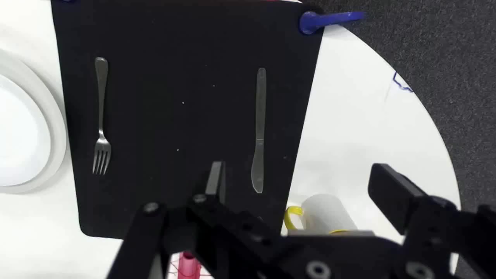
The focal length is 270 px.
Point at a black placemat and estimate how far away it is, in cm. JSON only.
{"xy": [186, 49], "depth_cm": 37.7}
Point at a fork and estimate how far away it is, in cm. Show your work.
Position in the image: (102, 145)
Edge pixels: (101, 174), (103, 58)
Size in the image = √((103 - 101)² + (174 - 58)²) = 116 px
Physical size ≈ 18.8 cm
Depth = focal length · physical size / size in the image = 270 · 18.8 / 116 = 43.8 cm
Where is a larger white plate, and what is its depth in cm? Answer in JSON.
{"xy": [14, 70], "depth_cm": 36.2}
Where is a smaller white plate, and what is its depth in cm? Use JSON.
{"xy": [24, 138], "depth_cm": 40.9}
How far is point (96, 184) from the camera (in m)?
0.451
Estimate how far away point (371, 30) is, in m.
1.070
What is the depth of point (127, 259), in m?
0.080
